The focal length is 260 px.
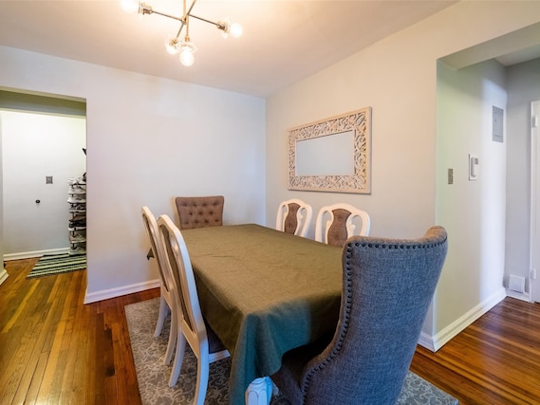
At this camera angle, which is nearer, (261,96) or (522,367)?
(522,367)

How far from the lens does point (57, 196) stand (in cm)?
421

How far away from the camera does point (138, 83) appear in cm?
273

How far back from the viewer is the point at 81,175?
171 inches

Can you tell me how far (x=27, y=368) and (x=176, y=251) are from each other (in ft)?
4.87

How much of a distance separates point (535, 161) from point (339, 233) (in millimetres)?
2125

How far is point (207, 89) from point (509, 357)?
369cm

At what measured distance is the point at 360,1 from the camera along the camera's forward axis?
1.69 meters

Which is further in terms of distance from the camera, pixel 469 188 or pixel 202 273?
pixel 469 188

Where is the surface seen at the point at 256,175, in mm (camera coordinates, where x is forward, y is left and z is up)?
(3615, 192, 372)

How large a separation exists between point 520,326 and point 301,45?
296 centimetres

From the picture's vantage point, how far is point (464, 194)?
2105mm

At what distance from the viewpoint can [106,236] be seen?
265cm

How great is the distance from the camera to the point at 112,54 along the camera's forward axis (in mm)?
2321

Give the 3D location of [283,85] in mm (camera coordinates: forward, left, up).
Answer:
(3183, -157, 1433)

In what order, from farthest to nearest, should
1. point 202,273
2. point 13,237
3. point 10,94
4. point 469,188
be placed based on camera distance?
point 13,237 > point 10,94 > point 469,188 > point 202,273

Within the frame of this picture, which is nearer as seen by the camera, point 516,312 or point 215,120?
point 516,312

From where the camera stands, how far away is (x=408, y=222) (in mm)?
2003

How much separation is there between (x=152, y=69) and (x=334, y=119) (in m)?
1.94

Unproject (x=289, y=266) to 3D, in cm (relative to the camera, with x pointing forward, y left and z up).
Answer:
(137, -10, -33)

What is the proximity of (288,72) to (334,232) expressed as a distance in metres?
1.81

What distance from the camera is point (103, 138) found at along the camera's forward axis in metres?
2.58

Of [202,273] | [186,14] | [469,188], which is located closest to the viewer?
[202,273]
